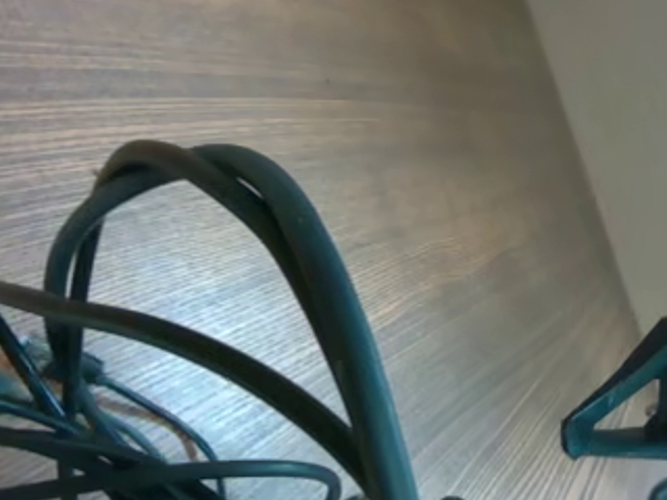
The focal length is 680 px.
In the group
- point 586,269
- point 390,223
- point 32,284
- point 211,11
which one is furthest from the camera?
point 586,269

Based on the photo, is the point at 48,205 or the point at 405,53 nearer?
the point at 48,205

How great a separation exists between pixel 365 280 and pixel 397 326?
0.039 m

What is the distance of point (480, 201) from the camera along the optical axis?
604mm

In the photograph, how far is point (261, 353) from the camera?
1.112ft

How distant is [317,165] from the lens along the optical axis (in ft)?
1.393

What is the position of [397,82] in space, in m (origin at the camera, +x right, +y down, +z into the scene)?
(0.052, -0.133, 0.544)

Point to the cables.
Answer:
[224,328]

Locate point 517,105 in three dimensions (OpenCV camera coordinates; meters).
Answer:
(0.214, -0.167, 0.769)

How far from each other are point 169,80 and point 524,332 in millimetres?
389

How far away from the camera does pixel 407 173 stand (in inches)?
20.16

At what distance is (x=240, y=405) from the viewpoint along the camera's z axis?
0.319 meters

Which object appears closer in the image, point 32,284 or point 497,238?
point 32,284

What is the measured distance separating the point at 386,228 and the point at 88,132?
21.6 centimetres

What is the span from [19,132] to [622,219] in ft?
2.672

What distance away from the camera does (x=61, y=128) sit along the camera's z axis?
0.292 metres

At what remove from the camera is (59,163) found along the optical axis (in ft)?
0.942

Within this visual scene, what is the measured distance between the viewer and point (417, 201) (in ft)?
1.676
